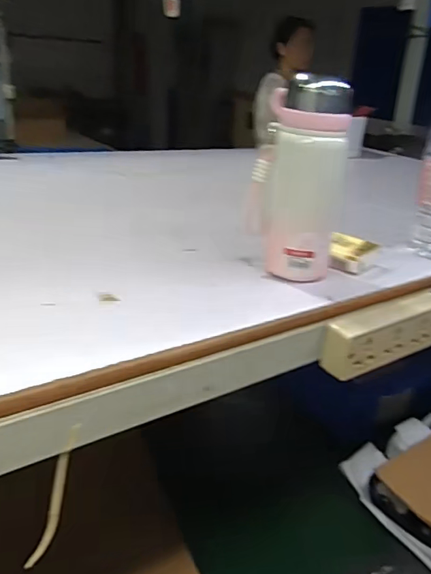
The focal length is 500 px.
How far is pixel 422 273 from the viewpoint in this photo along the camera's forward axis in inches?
23.06

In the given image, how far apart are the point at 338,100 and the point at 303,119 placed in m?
0.04

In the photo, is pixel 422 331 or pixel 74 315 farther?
pixel 422 331

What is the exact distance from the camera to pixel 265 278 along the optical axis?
535mm

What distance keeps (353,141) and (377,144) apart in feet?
1.15

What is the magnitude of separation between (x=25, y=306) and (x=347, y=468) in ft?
2.20

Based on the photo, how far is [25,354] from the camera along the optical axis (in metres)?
0.38

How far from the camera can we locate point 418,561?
763 mm

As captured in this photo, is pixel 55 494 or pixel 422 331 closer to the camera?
pixel 55 494

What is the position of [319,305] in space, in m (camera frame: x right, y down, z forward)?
(0.100, 0.018, 0.480)

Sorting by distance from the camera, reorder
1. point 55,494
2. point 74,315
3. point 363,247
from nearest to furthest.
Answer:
1. point 55,494
2. point 74,315
3. point 363,247

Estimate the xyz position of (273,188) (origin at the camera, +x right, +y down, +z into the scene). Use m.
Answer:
(0.060, -0.101, 0.511)

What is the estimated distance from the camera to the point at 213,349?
41.3cm

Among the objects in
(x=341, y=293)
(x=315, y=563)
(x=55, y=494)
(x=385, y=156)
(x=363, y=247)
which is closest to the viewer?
(x=55, y=494)

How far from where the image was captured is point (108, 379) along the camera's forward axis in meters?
0.36

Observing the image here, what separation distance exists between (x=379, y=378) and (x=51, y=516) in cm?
72.6

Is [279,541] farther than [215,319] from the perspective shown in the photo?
Yes

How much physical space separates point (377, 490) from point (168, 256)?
21.97 inches

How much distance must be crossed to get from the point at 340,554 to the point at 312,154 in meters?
0.60

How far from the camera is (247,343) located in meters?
0.43

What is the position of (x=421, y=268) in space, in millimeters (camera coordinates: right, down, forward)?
(250, -23, 598)

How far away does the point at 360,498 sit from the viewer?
0.85 metres

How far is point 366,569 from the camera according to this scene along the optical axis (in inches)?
29.34
